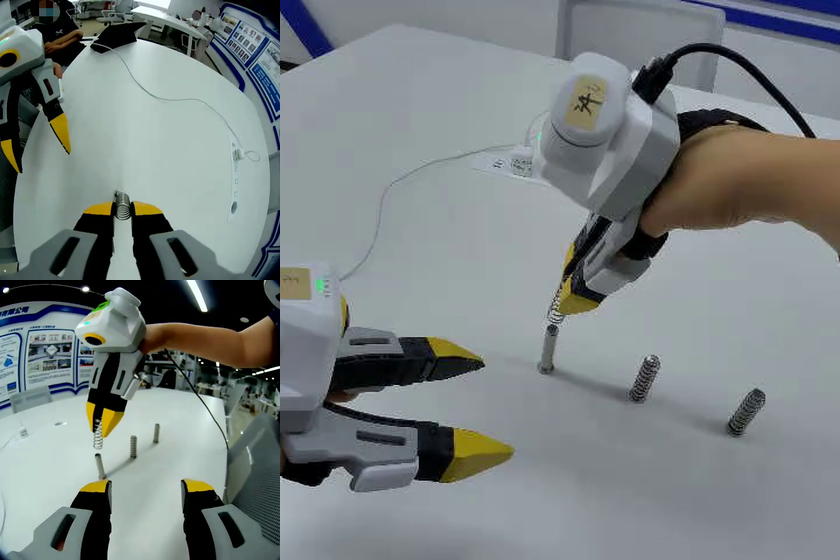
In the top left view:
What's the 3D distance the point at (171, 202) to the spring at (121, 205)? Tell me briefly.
About 160 mm.
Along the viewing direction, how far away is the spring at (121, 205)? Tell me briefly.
105 mm, roughly.
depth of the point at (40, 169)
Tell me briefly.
Approximately 179 mm.
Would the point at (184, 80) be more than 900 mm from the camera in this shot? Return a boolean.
False
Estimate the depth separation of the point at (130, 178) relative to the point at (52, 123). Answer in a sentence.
The point at (130, 178) sits 109 mm further back.
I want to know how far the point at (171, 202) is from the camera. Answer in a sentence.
It's about 225 mm away.
